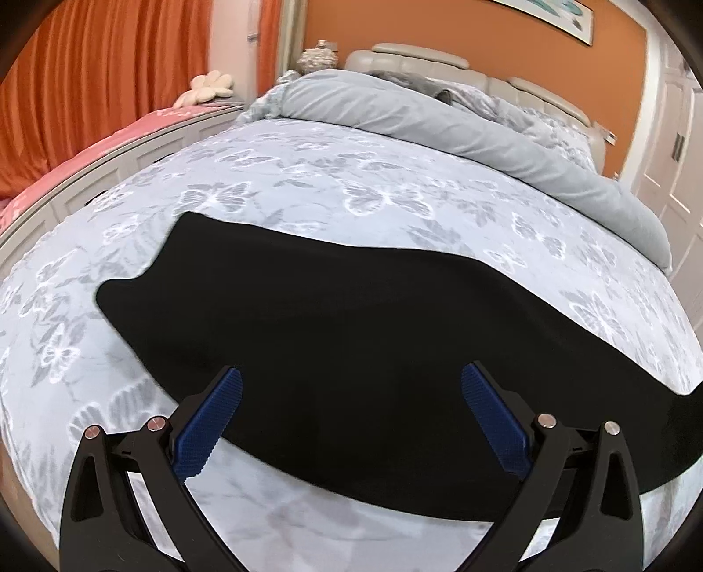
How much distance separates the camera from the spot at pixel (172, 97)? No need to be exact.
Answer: about 1.36 meters
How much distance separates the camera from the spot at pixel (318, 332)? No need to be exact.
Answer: about 0.19 meters
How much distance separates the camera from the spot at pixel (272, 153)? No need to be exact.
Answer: about 0.52 meters
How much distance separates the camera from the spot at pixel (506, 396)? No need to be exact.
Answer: about 0.08 meters
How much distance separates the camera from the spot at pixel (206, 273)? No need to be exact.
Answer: about 0.22 meters
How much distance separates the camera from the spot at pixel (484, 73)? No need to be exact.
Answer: about 1.16 meters
